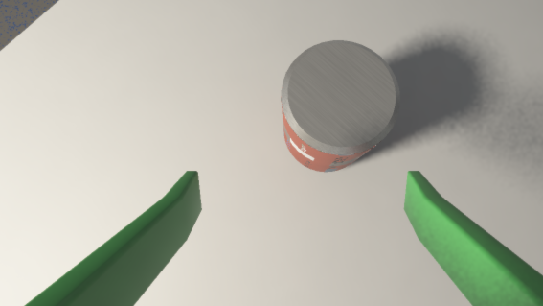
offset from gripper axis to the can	right 2.1 centimeters, then up 0.8 centimeters
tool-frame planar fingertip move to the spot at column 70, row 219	left 19.3 centimeters, then down 10.4 centimeters
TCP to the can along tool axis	8.9 centimeters
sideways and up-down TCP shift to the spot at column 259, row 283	left 3.6 centimeters, then down 15.0 centimeters
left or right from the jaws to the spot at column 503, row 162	right
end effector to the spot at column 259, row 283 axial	11.5 centimeters
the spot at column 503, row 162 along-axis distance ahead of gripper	17.5 centimeters
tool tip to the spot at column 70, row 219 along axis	13.8 centimeters
